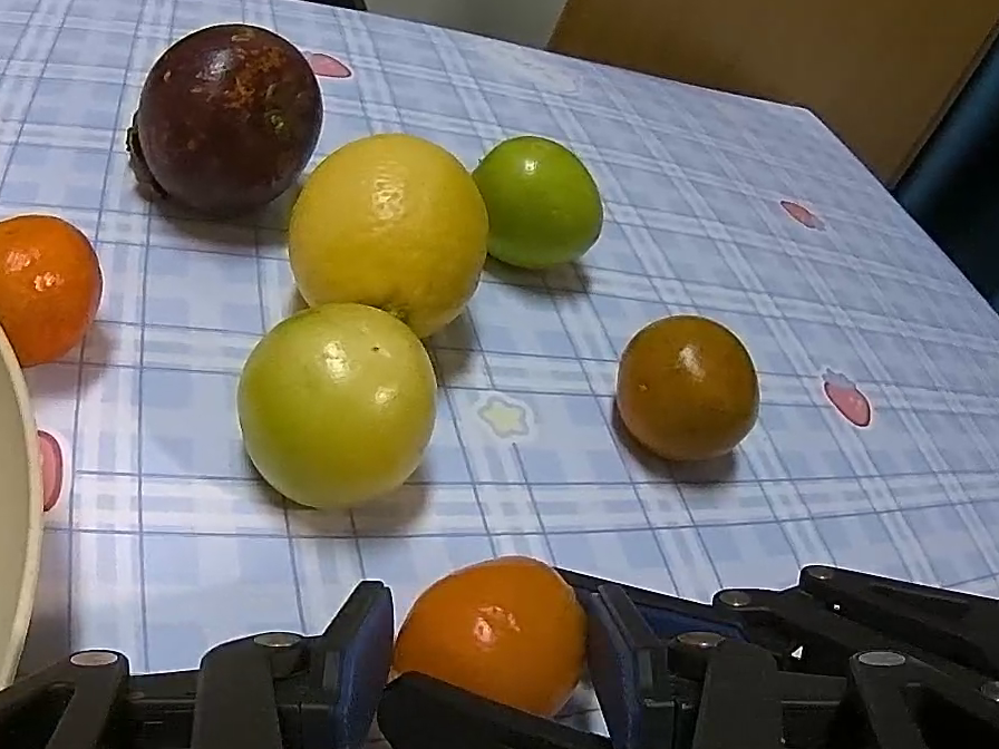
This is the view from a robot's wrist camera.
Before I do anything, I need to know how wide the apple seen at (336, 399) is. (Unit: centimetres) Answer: Around 4.4 cm across.
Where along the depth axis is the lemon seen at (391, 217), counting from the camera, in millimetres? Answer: Roughly 205 mm from the viewpoint.
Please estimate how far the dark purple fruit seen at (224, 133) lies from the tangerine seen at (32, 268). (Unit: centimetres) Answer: Looks like 7.2 cm.
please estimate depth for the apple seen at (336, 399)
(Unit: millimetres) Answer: 174 mm.
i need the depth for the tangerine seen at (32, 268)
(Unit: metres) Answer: The depth is 0.173 m.
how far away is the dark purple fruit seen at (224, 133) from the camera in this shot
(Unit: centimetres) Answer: About 21.9 cm from the camera.
